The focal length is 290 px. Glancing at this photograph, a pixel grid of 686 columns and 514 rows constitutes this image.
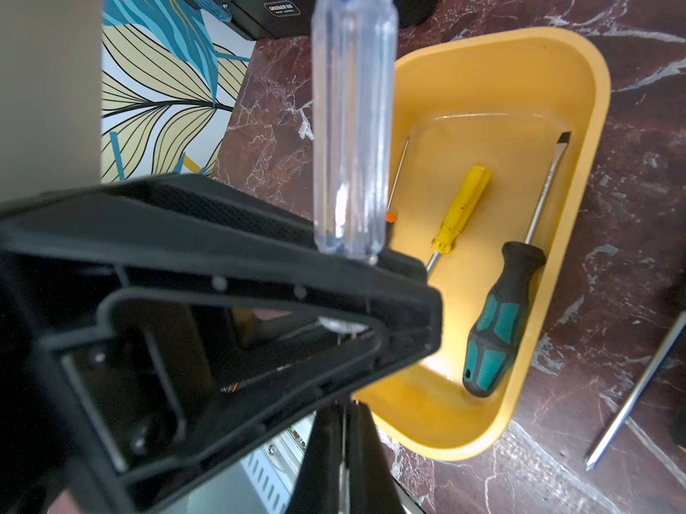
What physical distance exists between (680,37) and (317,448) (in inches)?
11.50

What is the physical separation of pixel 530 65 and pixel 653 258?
0.434 feet

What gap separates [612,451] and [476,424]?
0.256ft

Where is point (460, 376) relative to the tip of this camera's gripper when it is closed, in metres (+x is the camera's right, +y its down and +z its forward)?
(0.087, 0.036, 0.124)

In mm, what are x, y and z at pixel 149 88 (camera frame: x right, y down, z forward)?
(-323, -263, 487)

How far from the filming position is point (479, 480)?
205 mm

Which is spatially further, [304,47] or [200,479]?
[304,47]

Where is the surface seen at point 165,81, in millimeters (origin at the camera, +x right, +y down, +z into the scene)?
(-303, -279, 497)

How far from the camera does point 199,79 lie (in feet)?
1.734

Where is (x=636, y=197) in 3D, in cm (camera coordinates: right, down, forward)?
(18.2, -3.4, 17.5)

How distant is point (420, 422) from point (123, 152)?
1.916ft

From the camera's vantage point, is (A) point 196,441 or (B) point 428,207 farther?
(B) point 428,207

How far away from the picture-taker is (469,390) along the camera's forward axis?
0.194m

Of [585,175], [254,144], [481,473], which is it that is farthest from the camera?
[254,144]

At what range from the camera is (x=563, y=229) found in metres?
0.142

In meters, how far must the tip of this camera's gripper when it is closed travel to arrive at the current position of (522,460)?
0.170

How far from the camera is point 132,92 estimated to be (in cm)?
47.3

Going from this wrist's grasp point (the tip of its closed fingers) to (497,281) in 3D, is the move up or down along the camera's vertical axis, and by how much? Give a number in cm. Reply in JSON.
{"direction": "up", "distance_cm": 3.4}

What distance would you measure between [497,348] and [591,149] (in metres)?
0.115

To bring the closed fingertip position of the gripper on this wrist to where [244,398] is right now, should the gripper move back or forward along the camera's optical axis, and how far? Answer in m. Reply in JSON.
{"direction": "back", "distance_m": 0.020}

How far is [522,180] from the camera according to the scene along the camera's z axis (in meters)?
0.211

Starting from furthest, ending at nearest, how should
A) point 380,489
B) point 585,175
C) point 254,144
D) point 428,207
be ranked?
point 254,144, point 428,207, point 585,175, point 380,489

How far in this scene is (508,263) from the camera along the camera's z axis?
0.193m

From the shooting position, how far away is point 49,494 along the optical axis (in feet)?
0.219

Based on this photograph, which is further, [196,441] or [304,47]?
[304,47]

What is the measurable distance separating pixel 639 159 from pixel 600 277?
0.073 meters

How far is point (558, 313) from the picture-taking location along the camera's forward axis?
0.191 m
